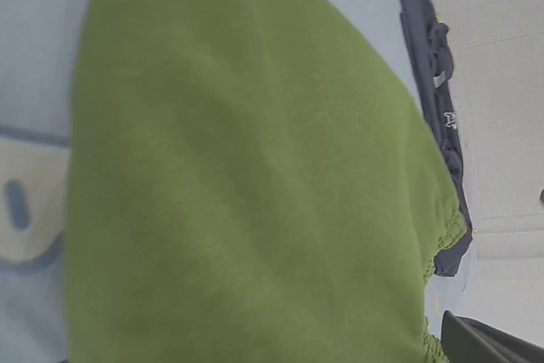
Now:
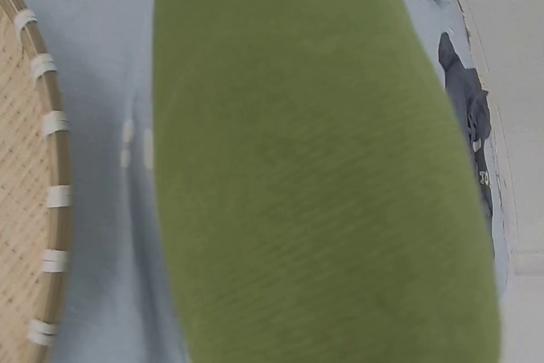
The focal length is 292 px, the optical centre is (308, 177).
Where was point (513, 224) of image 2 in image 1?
[477, 196]
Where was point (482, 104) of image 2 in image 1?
[442, 39]
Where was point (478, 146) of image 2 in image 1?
[441, 82]
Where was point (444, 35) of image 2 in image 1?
out of view
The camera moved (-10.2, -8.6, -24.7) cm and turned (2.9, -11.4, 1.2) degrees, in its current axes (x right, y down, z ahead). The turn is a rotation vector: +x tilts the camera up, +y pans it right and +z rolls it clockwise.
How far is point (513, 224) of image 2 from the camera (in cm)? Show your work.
Match in image 1: (477, 196)
Lens distortion: too large to triangulate
Depth ≈ 88.4 cm
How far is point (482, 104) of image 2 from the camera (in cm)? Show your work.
Match in image 1: (442, 39)
Lens distortion: too large to triangulate
Depth ≈ 82.4 cm
